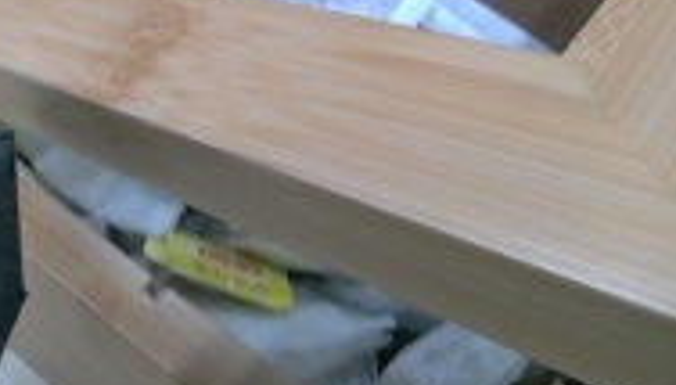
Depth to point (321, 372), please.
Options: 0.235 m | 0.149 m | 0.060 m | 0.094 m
0.149 m
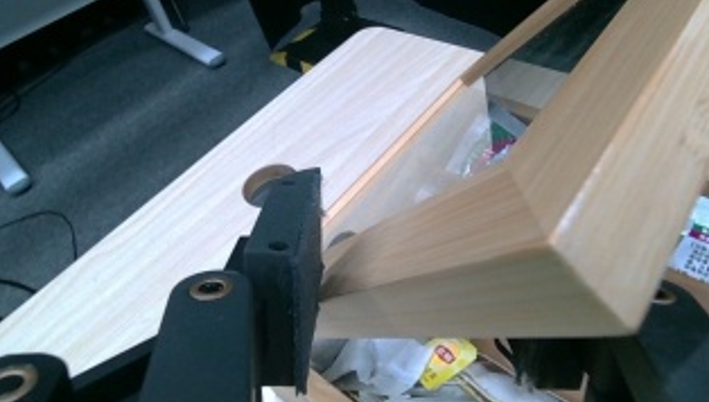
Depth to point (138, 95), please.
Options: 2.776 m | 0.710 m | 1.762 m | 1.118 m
1.762 m
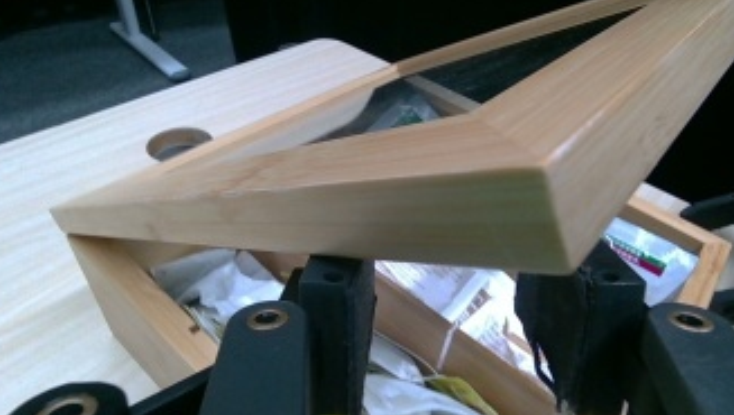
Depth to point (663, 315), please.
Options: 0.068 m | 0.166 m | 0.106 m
0.068 m
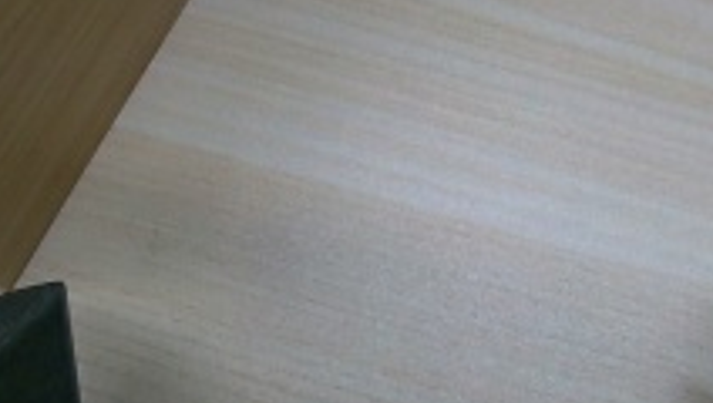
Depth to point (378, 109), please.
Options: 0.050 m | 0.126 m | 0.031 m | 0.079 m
0.126 m
